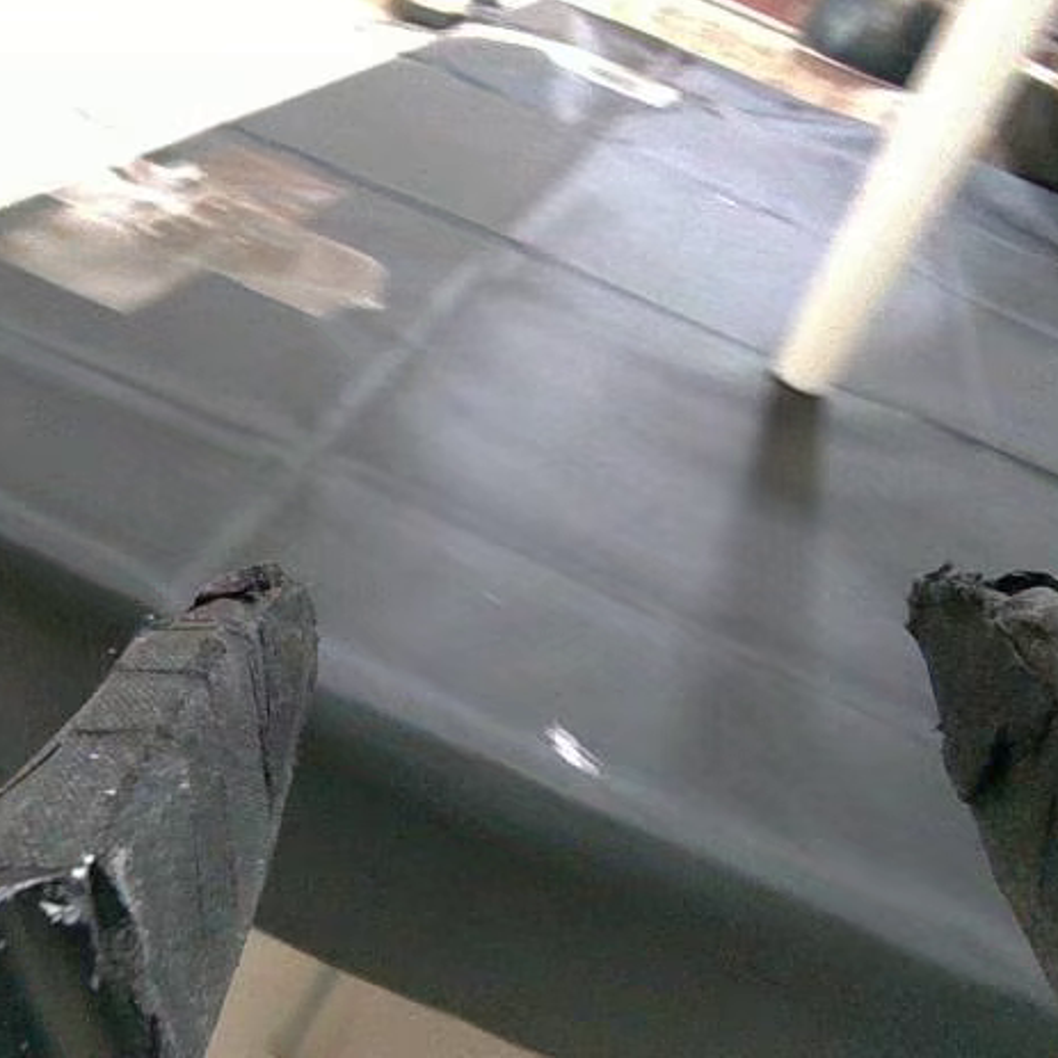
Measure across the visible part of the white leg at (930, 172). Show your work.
Actual size ≈ 2.8 cm
Opposite edges: (886, 149), (957, 186)
Apparent size = √((957 - 886)² + (186 - 149)²) = 80 px
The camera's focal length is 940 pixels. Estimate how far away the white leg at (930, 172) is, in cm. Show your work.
Depth = focal length · actual size / apparent size = 940 · 2.8 / 80 = 32.9 cm
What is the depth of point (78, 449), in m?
0.246
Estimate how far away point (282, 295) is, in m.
0.331
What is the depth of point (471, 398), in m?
0.319
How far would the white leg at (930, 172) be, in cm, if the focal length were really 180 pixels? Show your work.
Depth = focal length · actual size / apparent size = 180 · 2.8 / 80 = 6.3 cm
